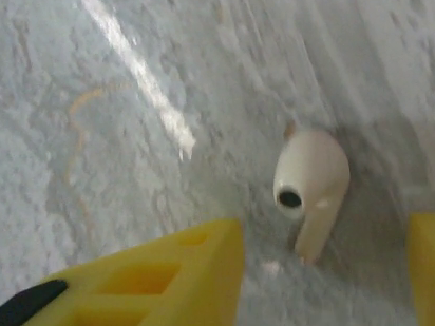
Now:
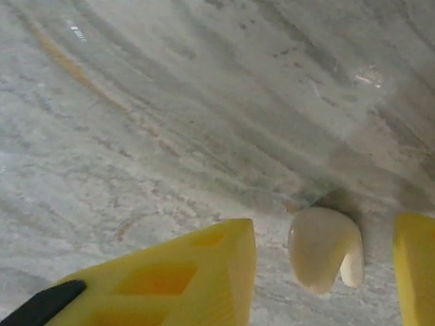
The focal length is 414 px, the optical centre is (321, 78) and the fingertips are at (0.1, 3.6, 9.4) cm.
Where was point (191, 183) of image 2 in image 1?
[210, 59]
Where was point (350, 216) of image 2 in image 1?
[347, 156]
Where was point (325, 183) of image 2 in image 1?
[342, 112]
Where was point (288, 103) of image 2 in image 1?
[359, 6]
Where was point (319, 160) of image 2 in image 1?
[351, 81]
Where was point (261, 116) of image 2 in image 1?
[328, 11]
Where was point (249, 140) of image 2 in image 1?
[302, 33]
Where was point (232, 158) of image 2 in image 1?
[272, 46]
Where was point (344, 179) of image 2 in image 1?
[363, 115]
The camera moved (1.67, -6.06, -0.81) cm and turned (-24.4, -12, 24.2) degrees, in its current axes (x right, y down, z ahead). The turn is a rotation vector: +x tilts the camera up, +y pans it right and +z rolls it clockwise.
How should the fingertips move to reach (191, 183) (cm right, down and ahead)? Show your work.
Match in image 1: (210, 59)
Lens distortion: small
Without the rotation = (210, 59) rotated by (24.4, 12, -24.2) degrees = (255, -89)
Parallax in y = -89 - 183 = -272 px
Pixels from centre = -89 - 78 = -167 px
Depth = (focal length · move down - pixels from centre · move ahead) / parallax = (414 · (-6.06) - (-167) · (-0.81)) / (-272) = (-2508.84 - 135.27) / (-272) = -2644.11 / (-272) = 9.7 cm
Right of the camera = (x - centre x) · depth / focal length = (191 - 321) · 9.7 / 414 = -3.0 cm
Down from the camera = (y - centre y) · depth / focal length = (183 - 78) · 9.7 / 414 = 2.5 cm
Offset = (right, down, depth) - fingertips = (-3.0, 2.5, 9.7) - (0.1, 3.6, 9.4) = (-3.1, -1.1, 0.3) cm
Would the fingertips close on that exact spot? maybe
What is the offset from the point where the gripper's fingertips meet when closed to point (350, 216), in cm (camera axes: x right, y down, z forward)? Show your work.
Match in image 1: (347, 156)
Lens distortion: small
Without the rotation = (347, 156) rotated by (24.4, 12, -24.2) degrees = (430, -57)
Parallax in y = -57 - 216 = -273 px
Pixels from centre = -57 - 78 = -135 px
Depth = (focal length · move down - pixels from centre · move ahead) / parallax = (414 · (-6.06) - (-135) · (-0.81)) / (-273) = (-2508.84 - 109.35) / (-273) = -2618.19 / (-273) = 9.6 cm
Right of the camera = (x - centre x) · depth / focal length = (350 - 321) · 9.6 / 414 = 0.7 cm
Down from the camera = (y - centre y) · depth / focal length = (216 - 78) · 9.6 / 414 = 3.2 cm
Offset = (right, down, depth) - fingertips = (0.7, 3.2, 9.6) - (0.1, 3.6, 9.4) = (0.6, -0.4, 0.2) cm
Would the fingertips close on that exact spot? yes
